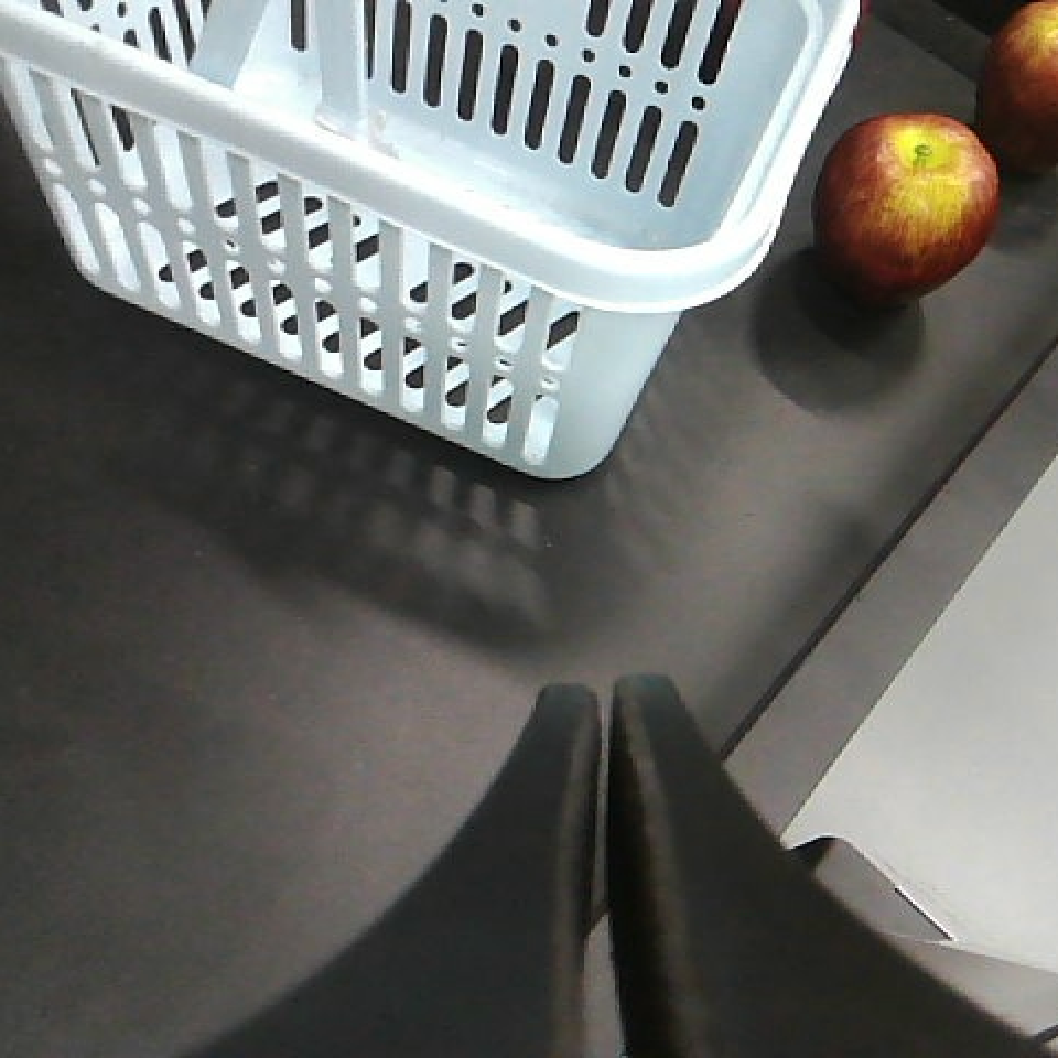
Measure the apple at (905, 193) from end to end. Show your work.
True span ≈ 7.8 cm
Endpoints: (905, 113), (905, 300)
Apparent span = 300 - 113 = 187 px
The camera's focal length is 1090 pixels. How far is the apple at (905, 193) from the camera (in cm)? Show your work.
Distance from the camera = focal length · true span / apparent span = 1090 · 7.8 / 187 = 45.5 cm
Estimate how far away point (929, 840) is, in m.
1.117
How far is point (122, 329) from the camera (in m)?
0.420
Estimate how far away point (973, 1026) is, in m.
0.062
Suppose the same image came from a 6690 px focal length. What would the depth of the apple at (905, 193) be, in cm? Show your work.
Distance from the camera = focal length · true span / apparent span = 6690 · 7.8 / 187 = 279.0 cm
